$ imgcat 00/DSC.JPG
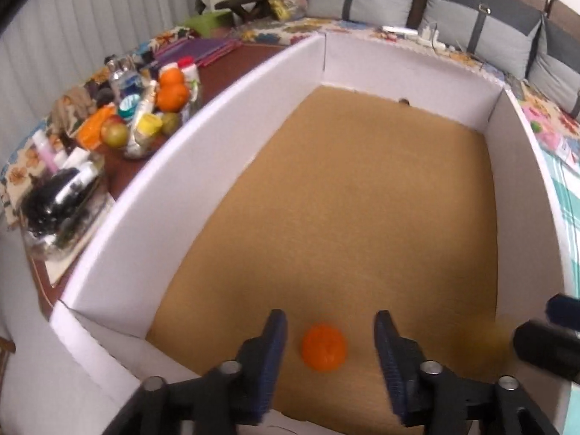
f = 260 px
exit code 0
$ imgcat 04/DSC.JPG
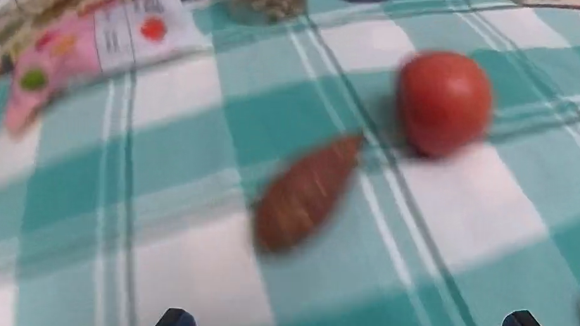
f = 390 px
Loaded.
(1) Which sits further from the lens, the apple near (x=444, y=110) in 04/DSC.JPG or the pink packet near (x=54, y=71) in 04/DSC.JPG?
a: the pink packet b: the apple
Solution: a: the pink packet
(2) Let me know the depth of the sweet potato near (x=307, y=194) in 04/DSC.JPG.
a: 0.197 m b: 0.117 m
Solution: a: 0.197 m
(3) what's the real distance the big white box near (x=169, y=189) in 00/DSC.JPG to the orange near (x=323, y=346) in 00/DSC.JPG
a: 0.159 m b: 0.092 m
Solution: a: 0.159 m
